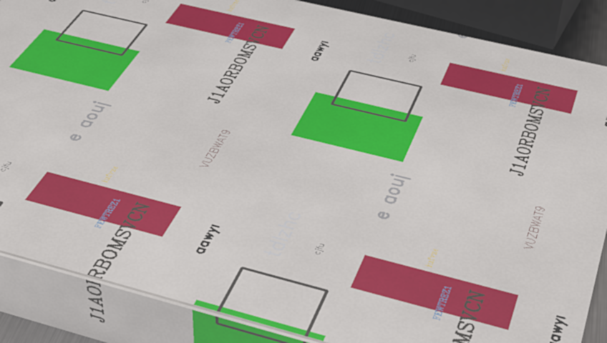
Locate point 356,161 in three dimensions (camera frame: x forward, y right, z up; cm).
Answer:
(38.7, 1.7, 0.3)

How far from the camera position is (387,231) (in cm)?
36.3

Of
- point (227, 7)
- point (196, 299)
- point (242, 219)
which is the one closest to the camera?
point (196, 299)

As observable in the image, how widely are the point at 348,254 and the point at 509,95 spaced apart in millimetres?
99

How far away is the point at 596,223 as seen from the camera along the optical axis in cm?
36.8

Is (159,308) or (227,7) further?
(227,7)

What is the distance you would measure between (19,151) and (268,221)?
0.09m

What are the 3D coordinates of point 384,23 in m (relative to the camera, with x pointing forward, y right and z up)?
(0.448, 0.030, 0.055)

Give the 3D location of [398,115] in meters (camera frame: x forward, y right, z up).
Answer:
(0.406, 0.032, 0.019)

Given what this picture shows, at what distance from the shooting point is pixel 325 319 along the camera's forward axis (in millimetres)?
335

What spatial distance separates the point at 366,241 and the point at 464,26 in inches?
6.55

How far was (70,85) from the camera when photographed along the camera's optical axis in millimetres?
414

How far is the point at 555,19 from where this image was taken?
477 millimetres

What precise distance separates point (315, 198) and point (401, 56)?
84 millimetres

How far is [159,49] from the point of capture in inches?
16.99

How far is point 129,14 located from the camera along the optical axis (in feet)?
1.47

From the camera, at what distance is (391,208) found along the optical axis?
371 mm

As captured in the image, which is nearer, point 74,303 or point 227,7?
point 74,303

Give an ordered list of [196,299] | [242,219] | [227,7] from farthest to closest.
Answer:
1. [227,7]
2. [242,219]
3. [196,299]

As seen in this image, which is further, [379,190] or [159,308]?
[379,190]

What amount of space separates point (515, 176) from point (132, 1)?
16.4 centimetres

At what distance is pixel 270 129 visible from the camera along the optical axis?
39.8cm

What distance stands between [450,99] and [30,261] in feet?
0.51
